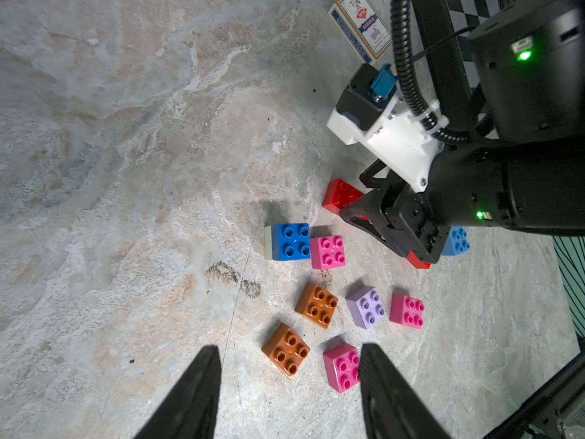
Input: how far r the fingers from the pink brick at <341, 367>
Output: 8.5 inches, roughly.
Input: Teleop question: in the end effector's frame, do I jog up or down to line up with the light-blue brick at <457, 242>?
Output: It's down.
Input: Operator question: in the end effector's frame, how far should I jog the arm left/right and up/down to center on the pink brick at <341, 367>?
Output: In the gripper's own frame, pointing the fingers straight at the pink brick at <341, 367> calls for a shift of 2.1 inches right and 6.9 inches down.
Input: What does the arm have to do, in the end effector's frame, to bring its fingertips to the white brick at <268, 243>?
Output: It's 0.8 inches left, 2.6 inches down and 6.4 inches forward in the gripper's frame.
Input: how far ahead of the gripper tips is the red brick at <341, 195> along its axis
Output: Roughly 8.5 inches.
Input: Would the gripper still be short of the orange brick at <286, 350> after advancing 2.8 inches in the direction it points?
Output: Yep
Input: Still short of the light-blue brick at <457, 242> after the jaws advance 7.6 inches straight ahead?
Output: Yep
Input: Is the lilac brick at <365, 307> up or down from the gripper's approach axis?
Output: For pointing at the lilac brick at <365, 307>, the required vertical shift in the gripper's frame is down.
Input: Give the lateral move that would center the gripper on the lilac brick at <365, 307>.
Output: Just about 3.3 inches right.
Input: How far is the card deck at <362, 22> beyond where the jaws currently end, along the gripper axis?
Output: Looks like 15.0 inches.
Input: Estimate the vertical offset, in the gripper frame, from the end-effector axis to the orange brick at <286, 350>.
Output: It's 5.5 inches down in the gripper's frame.
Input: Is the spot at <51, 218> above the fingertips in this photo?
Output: Yep.
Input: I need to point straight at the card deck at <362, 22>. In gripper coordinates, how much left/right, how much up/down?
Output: Aligning the claw with the card deck at <362, 22> in the gripper's frame takes 4.1 inches right and 5.2 inches up.
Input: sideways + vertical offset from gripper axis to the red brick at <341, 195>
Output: The sideways and vertical offset from the gripper's axis to the red brick at <341, 195> is 2.4 inches right and 1.7 inches down.
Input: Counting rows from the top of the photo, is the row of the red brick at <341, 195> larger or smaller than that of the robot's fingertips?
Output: The row number is smaller for the red brick at <341, 195>.
